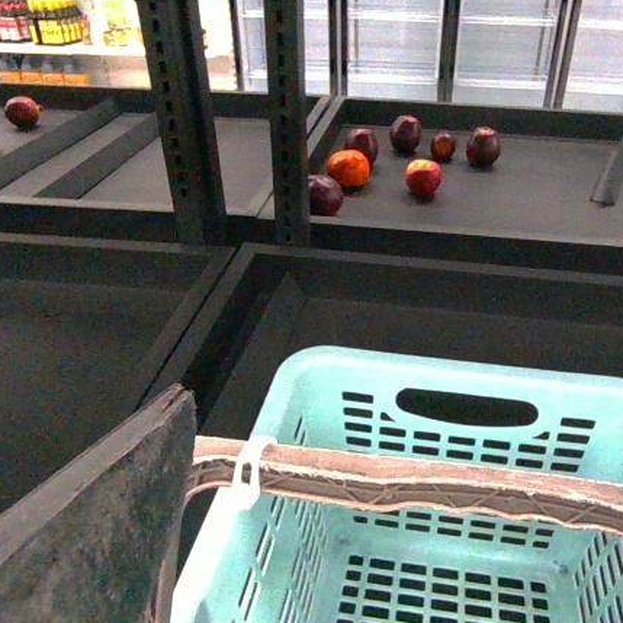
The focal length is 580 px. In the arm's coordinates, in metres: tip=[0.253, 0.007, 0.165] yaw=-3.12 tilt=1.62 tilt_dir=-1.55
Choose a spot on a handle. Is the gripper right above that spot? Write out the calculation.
Handle: at (465, 485)
Where the gripper would land: below the picture
Error right in the picture: about 0.026 m
Error up in the picture: about 0.069 m
Picture right, in the arm's axes = (cos(yaw), sin(yaw)) = (cos(-3.12), sin(-3.12)) = (-1.000, -0.022)
Picture up, in the arm's axes = (-sin(yaw), cos(yaw)) = (0.022, -1.000)
Move = error right * picture right + error up * picture up = 0.026 * (-1.000, -0.022) + 0.069 * (0.022, -1.000) = (-0.024, -0.070) m
Goal = tip + move = (0.253, 0.007) + (-0.024, -0.070) = (0.229, -0.063) m
Distance to move = sqrt((-0.024)^2 + (-0.070)^2) = 0.074 m
Lined up (within 0.02 m)? 0.074 >= 0.02, so no
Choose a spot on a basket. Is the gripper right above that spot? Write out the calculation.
Basket: at (347, 376)
Where the gripper would land: below the picture
Error right in the picture: about -0.024 m
Error up in the picture: about 0.291 m
Picture right, in the arm's axes = (cos(yaw), sin(yaw)) = (cos(-3.12), sin(-3.12)) = (-1.000, -0.022)
Picture up, in the arm's axes = (-sin(yaw), cos(yaw)) = (0.022, -1.000)
Move = error right * picture right + error up * picture up = -0.024 * (-1.000, -0.022) + 0.291 * (0.022, -1.000) = (0.030, -0.290) m
Goal = tip + move = (0.253, 0.007) + (0.030, -0.290) = (0.283, -0.283) m
Distance to move = sqrt(0.030^2 + (-0.290)^2) = 0.292 m
Lined up (within 0.02 m)? 0.292 >= 0.02, so no
